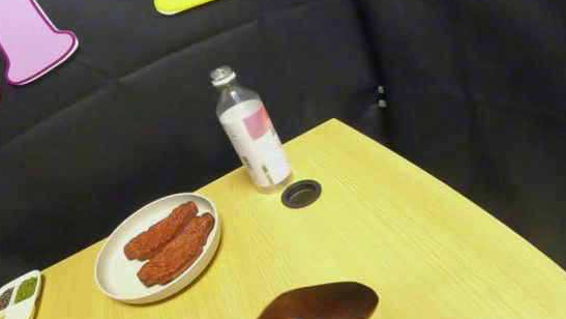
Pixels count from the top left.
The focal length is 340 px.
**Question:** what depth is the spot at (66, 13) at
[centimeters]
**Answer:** 44.2 cm.

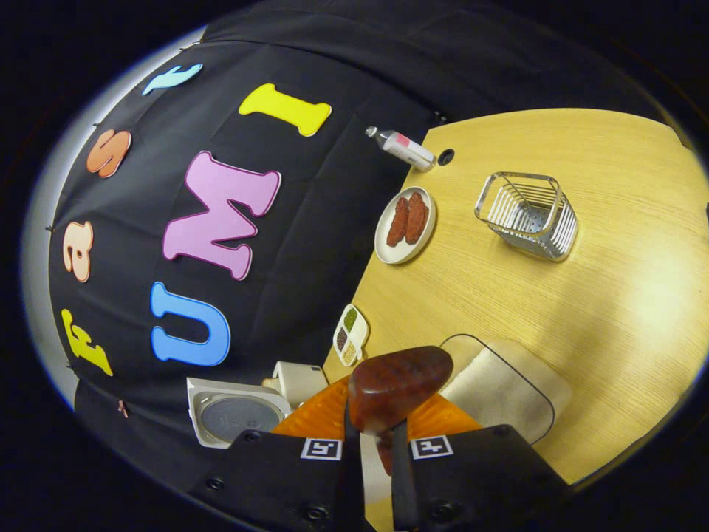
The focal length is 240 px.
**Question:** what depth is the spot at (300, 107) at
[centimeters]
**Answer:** 59.4 cm.

